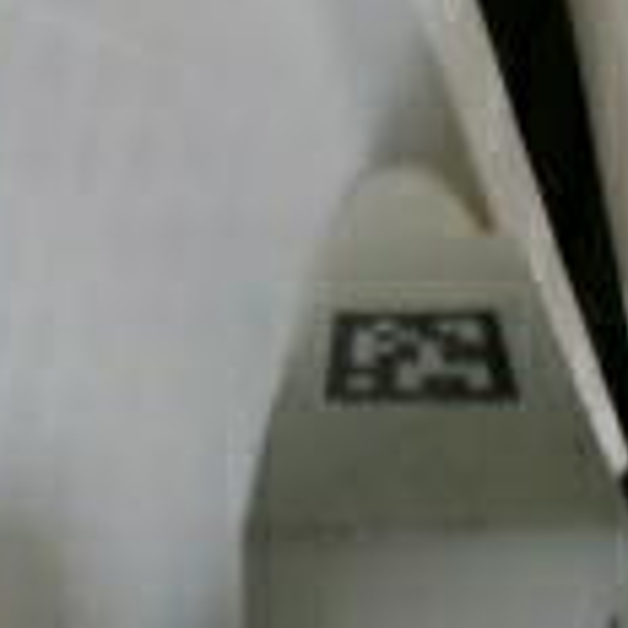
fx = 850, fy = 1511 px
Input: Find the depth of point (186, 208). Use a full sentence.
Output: Point (186, 208) has a depth from the camera of 161 mm.
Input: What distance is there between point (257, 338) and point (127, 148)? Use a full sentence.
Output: Taking depth into account, point (257, 338) and point (127, 148) are 31 mm apart.
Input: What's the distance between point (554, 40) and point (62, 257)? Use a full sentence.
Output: The Euclidean distance from point (554, 40) to point (62, 257) measures 94 mm.
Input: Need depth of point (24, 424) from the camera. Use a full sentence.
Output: Point (24, 424) is at a depth of 168 mm.
